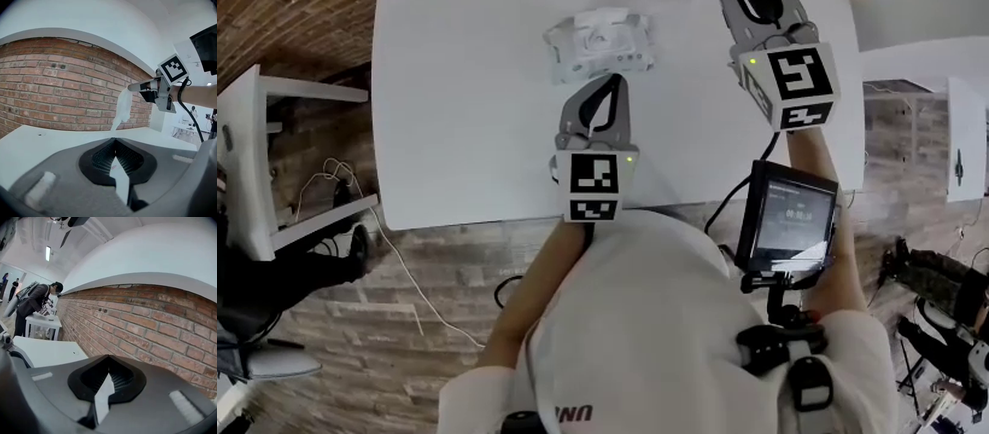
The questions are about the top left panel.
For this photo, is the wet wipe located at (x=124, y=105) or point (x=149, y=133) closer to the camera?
The wet wipe located at (x=124, y=105)
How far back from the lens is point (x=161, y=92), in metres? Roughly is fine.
0.13 metres
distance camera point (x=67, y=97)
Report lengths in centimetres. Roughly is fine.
39 centimetres
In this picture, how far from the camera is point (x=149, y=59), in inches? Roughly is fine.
18 inches
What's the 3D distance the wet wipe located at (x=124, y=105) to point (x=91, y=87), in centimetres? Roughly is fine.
31 centimetres
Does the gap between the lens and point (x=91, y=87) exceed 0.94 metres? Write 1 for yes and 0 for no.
0
